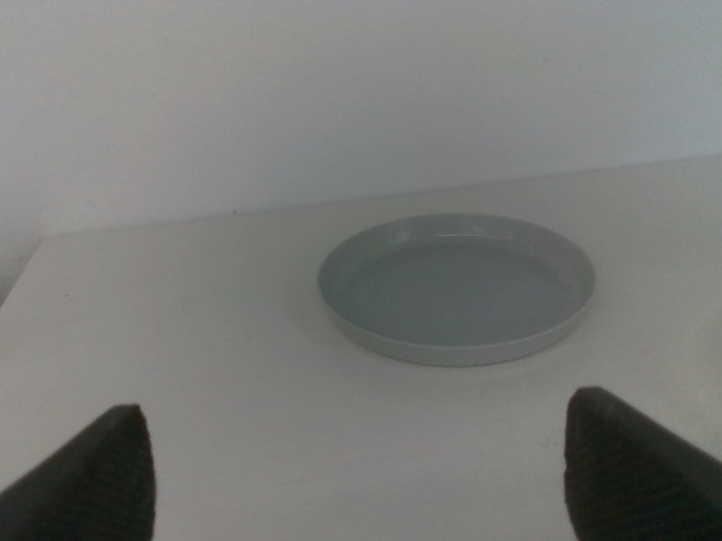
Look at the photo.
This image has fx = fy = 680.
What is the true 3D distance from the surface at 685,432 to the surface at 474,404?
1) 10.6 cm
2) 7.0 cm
1) 10.6 cm
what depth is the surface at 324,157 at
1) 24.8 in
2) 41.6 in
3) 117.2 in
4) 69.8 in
1) 24.8 in
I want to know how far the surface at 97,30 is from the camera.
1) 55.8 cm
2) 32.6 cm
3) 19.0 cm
1) 55.8 cm
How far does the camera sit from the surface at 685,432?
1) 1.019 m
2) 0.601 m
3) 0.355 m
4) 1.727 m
3) 0.355 m
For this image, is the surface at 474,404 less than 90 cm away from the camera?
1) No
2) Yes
2) Yes
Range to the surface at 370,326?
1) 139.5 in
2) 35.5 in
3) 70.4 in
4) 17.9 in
4) 17.9 in
